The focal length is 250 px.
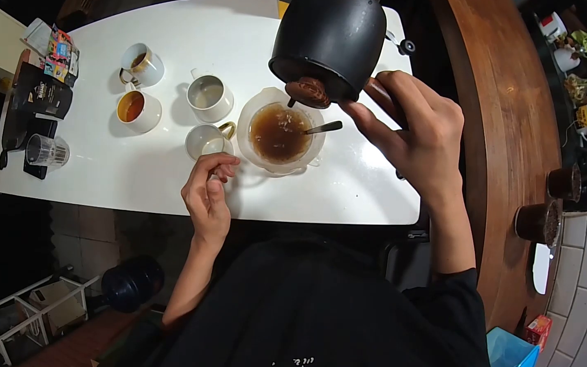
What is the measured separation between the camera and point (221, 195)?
284 millimetres

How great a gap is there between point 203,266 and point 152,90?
44.5 cm

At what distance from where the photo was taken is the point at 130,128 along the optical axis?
19.66 inches

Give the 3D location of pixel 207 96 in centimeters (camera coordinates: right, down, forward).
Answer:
(-18.5, -19.4, 51.2)

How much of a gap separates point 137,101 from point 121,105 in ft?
0.146

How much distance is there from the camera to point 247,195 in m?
0.512

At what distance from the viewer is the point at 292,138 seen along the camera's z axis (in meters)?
0.363

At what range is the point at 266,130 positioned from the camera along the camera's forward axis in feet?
1.188

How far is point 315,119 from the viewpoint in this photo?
355 millimetres

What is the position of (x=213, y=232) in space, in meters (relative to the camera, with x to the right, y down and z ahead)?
(-0.106, 0.065, 0.319)

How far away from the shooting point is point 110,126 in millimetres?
496

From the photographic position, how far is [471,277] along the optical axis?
26.4 centimetres

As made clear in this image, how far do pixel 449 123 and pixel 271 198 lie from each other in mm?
394

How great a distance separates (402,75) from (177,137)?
502mm

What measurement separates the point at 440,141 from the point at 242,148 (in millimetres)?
256

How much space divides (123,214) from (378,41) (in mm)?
1724

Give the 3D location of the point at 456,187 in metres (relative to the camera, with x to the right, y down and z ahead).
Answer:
(0.164, 0.004, 0.213)

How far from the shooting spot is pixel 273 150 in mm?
362
